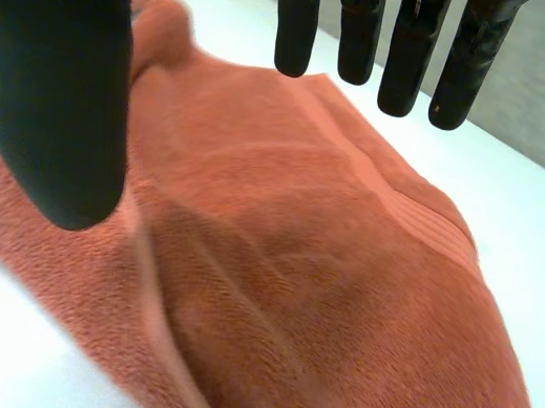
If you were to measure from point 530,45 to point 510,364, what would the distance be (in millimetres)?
531

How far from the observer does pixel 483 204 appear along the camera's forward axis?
17.23 inches

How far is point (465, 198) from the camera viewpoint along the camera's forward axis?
0.431 meters

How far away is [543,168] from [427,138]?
8.25 inches

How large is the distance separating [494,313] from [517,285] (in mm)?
186

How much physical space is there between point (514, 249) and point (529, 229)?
0.175 ft

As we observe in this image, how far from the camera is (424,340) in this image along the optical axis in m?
0.205

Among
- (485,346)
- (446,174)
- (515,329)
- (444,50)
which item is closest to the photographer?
(485,346)

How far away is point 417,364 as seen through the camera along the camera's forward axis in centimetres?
19.5

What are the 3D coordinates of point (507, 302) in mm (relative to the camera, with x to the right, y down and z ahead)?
(201, 84, 346)

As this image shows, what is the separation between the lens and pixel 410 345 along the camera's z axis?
0.667 feet

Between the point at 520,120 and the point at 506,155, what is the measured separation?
2.63 inches

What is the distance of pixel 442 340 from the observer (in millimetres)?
203

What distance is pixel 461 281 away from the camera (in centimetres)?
23.0

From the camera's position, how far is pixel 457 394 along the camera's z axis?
18.2 centimetres

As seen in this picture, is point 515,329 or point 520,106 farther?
point 520,106

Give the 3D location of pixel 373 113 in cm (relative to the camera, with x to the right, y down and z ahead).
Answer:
(12.7, -11.4, 51.2)

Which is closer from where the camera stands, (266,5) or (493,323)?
(493,323)

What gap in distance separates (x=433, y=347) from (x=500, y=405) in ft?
0.117

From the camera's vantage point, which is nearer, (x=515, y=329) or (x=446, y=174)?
(x=515, y=329)

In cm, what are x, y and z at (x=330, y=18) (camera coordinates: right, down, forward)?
(10.8, -34.6, 75.0)

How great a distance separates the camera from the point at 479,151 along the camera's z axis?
53.9 cm

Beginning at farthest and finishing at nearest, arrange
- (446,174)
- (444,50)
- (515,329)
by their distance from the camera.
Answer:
(444,50)
(446,174)
(515,329)
